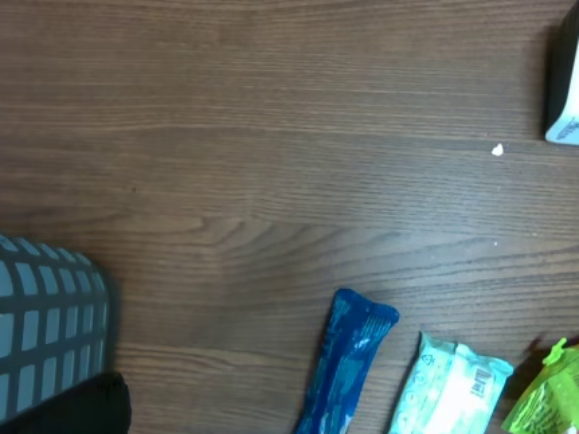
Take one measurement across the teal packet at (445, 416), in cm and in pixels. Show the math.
Real size ≈ 7.5 cm
Endpoints: (400, 399), (484, 431)
Size in the image = √((484 - 400)² + (431 - 399)²) = 90 px
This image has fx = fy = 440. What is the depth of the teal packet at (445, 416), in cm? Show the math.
Depth = focal length × real size / size in the image = 440 × 7.5 / 90 = 36.7 cm
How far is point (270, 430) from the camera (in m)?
0.40
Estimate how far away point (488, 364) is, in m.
0.38
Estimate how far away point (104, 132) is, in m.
0.42
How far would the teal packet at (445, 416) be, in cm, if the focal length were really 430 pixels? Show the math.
Depth = focal length × real size / size in the image = 430 × 7.5 / 90 = 35.8 cm
